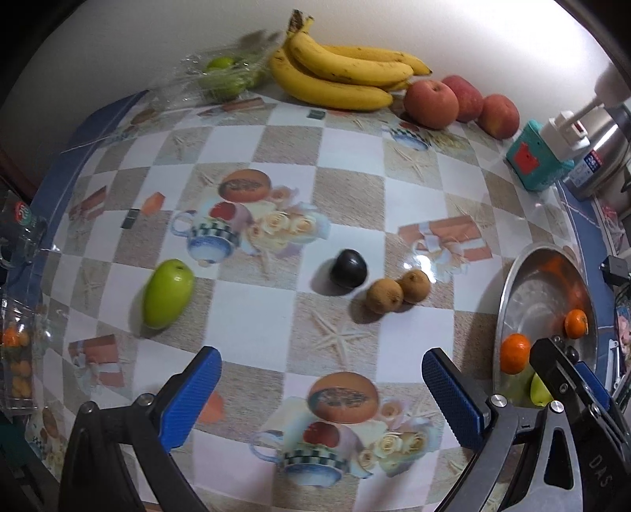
Someone named the side of the dark plum that the green mango is on and got it right. Which side did they name, right or left? -> left
Explaining to a person looking back at the camera: is the green mango on their left or right relative to the dark plum? -> right
